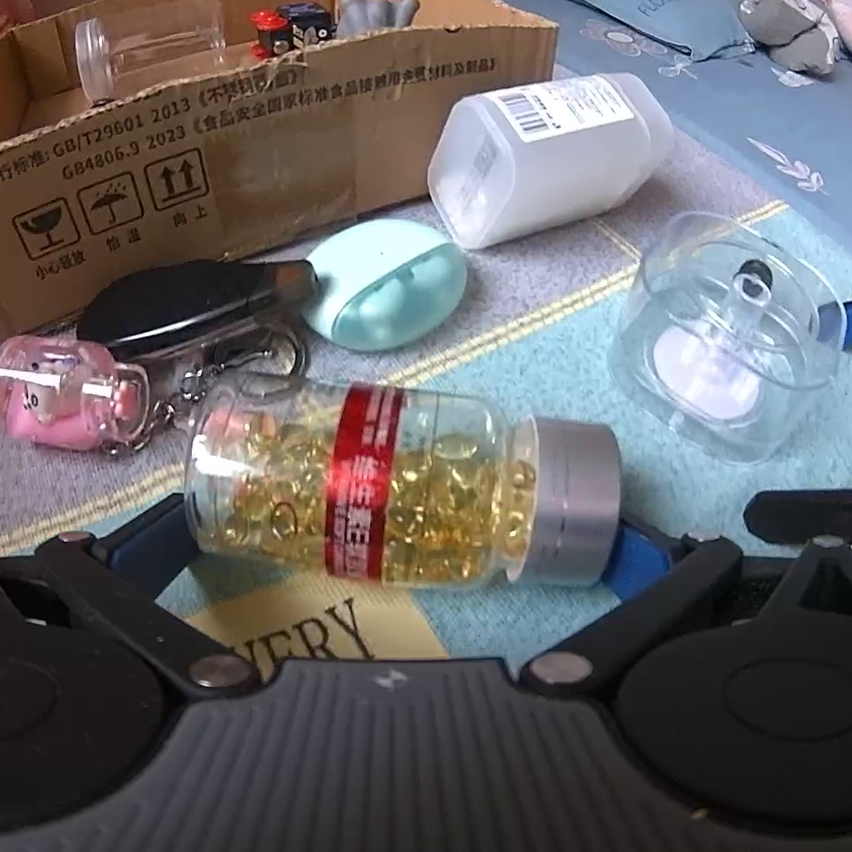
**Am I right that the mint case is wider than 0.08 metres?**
no

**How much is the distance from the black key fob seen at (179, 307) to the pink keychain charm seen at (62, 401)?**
0.047 metres

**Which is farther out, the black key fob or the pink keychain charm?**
the black key fob

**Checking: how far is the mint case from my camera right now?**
0.181 metres

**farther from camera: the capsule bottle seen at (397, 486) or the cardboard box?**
the cardboard box

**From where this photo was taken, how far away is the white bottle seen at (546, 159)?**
0.180 metres

